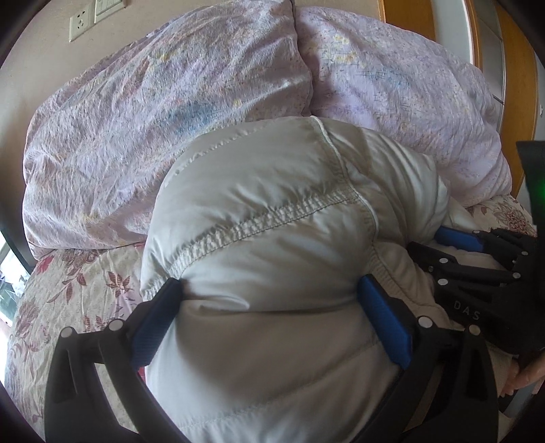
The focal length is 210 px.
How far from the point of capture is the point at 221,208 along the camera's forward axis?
0.10 m

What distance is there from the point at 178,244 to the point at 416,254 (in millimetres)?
174

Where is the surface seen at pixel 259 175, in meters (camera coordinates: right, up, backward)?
(-0.006, 0.024, -0.106)

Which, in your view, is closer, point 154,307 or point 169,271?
point 154,307

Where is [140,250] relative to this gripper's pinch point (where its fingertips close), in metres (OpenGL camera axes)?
(-0.170, -0.002, -0.101)

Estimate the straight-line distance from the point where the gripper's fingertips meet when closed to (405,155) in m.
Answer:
0.14

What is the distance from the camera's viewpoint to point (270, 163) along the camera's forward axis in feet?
0.36

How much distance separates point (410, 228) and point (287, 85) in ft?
0.65

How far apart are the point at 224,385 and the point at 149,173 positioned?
0.22 metres

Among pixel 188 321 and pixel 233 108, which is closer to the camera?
pixel 188 321

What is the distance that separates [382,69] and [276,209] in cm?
25.5

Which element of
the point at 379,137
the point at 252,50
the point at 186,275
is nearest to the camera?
the point at 186,275

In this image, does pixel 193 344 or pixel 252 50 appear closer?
pixel 193 344

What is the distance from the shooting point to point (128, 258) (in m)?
0.22

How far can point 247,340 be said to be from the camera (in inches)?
3.21

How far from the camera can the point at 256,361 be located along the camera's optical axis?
7.5 centimetres

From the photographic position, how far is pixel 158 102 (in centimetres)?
19.3

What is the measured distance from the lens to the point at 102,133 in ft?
0.66

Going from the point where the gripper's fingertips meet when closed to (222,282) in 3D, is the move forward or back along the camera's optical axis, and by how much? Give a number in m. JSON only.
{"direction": "back", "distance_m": 0.038}

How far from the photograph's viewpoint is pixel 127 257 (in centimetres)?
22.3

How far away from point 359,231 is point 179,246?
96mm

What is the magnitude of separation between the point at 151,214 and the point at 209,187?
0.17m

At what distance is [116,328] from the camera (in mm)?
58

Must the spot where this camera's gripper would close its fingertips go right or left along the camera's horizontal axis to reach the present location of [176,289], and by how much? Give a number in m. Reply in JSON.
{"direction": "left", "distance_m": 0.049}

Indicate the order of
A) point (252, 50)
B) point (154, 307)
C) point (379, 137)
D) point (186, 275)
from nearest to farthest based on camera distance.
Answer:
1. point (154, 307)
2. point (186, 275)
3. point (379, 137)
4. point (252, 50)

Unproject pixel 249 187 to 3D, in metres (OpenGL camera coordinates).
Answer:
(-0.011, 0.018, -0.104)

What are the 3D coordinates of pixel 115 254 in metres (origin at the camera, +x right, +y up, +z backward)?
(-0.214, -0.044, -0.227)
